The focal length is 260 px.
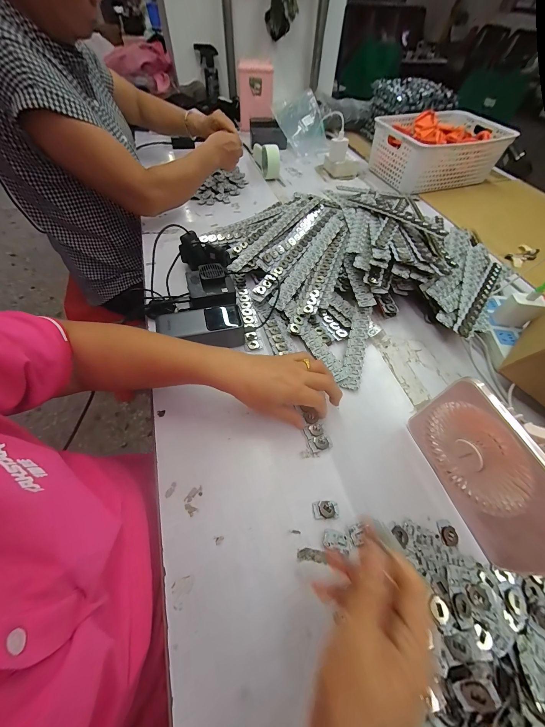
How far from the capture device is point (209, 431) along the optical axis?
1.177 feet

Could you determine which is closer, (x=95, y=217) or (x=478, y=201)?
(x=95, y=217)

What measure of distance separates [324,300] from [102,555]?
43.2 centimetres

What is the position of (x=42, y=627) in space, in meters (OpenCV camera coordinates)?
(-0.135, 0.155, 0.154)

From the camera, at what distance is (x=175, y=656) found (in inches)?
9.39

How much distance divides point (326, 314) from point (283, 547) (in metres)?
0.360

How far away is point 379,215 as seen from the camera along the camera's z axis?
1.788 ft

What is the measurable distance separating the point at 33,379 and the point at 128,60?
161.9 centimetres

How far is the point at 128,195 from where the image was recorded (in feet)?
1.902

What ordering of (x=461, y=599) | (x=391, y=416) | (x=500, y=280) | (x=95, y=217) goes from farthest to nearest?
(x=95, y=217), (x=500, y=280), (x=391, y=416), (x=461, y=599)

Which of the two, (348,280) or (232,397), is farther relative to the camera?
(348,280)

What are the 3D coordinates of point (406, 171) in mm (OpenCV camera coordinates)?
(388, -553, 758)

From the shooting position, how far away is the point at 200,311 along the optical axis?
41.4 centimetres

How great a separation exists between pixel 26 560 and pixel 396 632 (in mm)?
238

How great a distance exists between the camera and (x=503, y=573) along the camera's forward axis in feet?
0.924

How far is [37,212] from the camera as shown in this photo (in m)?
0.614

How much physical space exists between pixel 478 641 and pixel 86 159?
891mm

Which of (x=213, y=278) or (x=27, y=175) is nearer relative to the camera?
(x=213, y=278)

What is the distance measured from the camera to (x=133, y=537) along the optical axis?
0.267m

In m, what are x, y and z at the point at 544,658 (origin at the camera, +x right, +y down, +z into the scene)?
(0.251, 0.272, 0.242)

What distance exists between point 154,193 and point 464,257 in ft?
2.183

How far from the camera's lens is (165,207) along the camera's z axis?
617mm

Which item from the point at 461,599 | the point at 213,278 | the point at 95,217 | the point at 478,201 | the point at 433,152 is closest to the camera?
the point at 461,599
